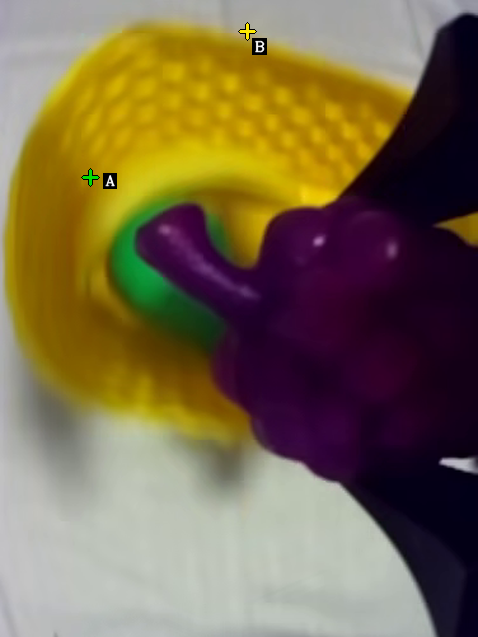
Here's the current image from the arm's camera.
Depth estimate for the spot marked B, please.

31.3 cm

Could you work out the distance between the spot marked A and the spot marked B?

16.5 cm

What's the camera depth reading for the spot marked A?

25.7 cm

